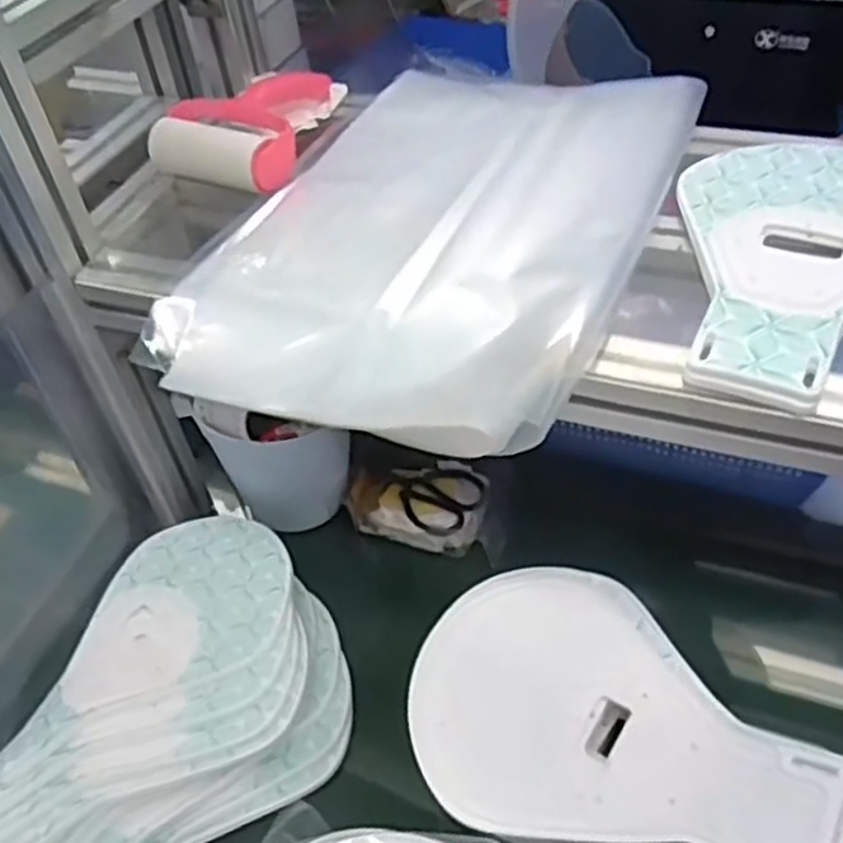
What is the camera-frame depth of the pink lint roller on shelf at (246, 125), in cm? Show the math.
Opposite edges: (148, 153), (346, 94)
Real span across the line of sight ≈ 16.8 cm
Apparent span = √((346 - 148)² + (153 - 94)²) = 207 px
Focal length ≈ 850 px
Distance from the camera = focal length · real span / apparent span = 850 · 16.8 / 207 = 69.0 cm
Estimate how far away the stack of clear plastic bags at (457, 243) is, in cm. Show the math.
Opposite edges: (162, 383), (703, 84)
Real span across the line of sight ≈ 44.0 cm
Apparent span = √((703 - 162)² + (383 - 84)²) = 618 px
Distance from the camera = focal length · real span / apparent span = 850 · 44.0 / 618 = 60.5 cm
